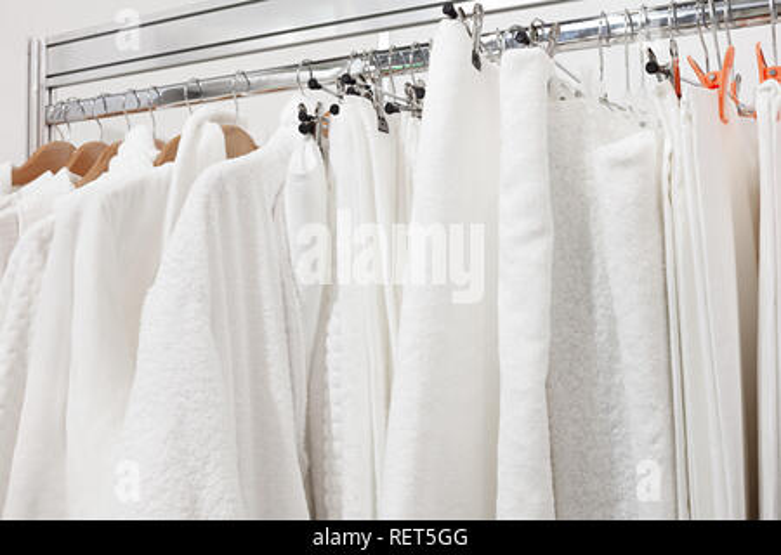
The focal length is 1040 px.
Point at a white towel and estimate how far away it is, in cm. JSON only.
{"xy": [443, 316], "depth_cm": 112.3}
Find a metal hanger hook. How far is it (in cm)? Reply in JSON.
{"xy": [627, 45], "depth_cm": 134.8}
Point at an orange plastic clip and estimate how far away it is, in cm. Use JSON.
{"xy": [717, 78], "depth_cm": 127.7}
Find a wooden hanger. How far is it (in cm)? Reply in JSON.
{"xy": [231, 144], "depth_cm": 149.1}
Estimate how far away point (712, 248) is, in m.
1.108
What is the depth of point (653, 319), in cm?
110.3
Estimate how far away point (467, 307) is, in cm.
115.2
